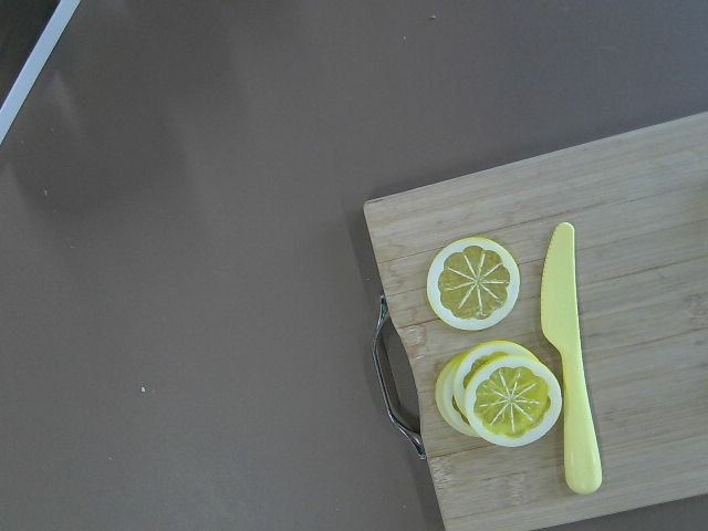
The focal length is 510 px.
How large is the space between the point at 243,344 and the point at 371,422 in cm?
10.3

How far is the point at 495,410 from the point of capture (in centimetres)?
31.8

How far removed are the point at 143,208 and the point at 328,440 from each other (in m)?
0.205

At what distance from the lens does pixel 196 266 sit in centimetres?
35.4

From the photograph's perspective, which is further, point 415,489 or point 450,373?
point 415,489

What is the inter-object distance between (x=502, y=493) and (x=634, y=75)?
0.283 metres

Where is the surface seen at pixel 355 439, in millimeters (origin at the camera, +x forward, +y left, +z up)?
(356, -1, -119)

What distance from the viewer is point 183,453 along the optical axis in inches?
14.38

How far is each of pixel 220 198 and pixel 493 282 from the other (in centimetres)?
18.9

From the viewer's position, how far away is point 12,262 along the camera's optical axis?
14.27 inches

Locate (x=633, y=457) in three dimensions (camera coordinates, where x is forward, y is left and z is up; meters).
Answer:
(0.330, -0.179, -0.122)

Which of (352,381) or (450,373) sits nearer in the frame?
(450,373)

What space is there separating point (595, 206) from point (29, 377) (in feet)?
1.325

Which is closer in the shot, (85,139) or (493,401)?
(493,401)

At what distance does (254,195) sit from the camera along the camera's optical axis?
348 mm

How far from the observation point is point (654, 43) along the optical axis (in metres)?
0.324

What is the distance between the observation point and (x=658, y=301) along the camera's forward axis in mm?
322

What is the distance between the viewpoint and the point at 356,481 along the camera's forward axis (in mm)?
359

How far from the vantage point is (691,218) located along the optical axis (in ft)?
1.040

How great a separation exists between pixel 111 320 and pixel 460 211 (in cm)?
25.1

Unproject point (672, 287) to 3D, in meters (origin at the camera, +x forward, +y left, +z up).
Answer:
(0.321, -0.198, -0.012)
